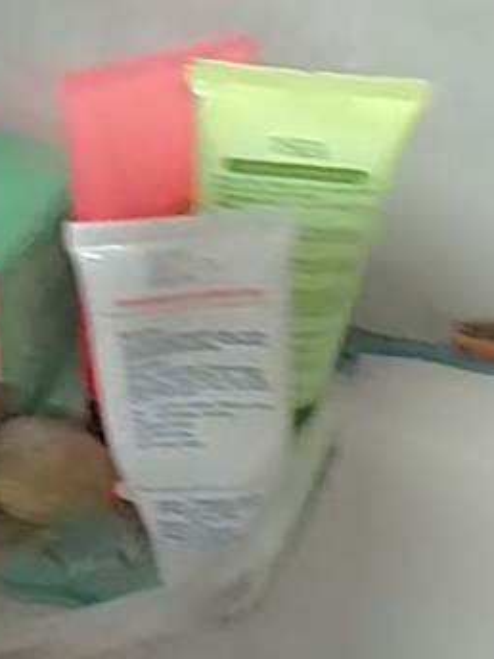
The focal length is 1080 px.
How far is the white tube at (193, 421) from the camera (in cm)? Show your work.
Opposite edges: (160, 216), (181, 582)
Physical size ≈ 9.5 cm
Size in pixels = √((181 − 160)² + (582 − 216)²) = 367 px
Distance = focal length × physical size / size in pixels = 1080 × 9.5 / 367 = 28.0 cm
